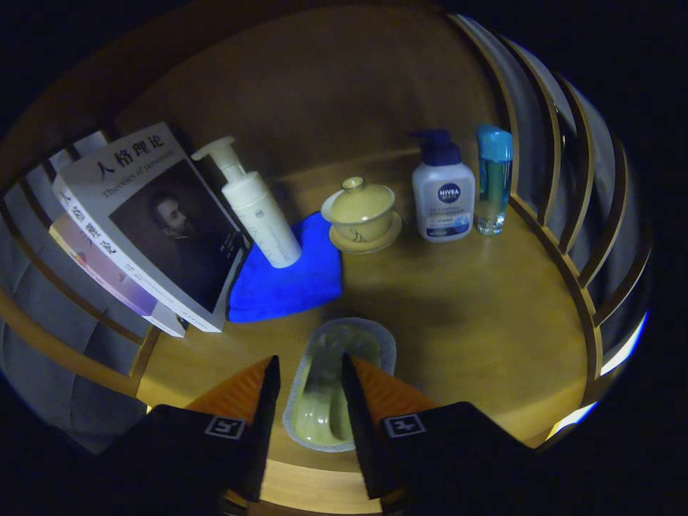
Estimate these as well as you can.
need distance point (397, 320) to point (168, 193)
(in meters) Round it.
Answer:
My estimate is 0.27 meters.
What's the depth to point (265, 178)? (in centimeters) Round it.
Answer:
That's 29 centimeters.
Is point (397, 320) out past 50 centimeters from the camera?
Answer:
Nope.
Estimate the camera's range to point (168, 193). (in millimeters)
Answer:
About 187 millimeters.
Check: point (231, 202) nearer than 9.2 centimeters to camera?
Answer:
Nope.
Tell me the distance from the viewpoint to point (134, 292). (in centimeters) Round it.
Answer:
Depth: 18 centimeters.
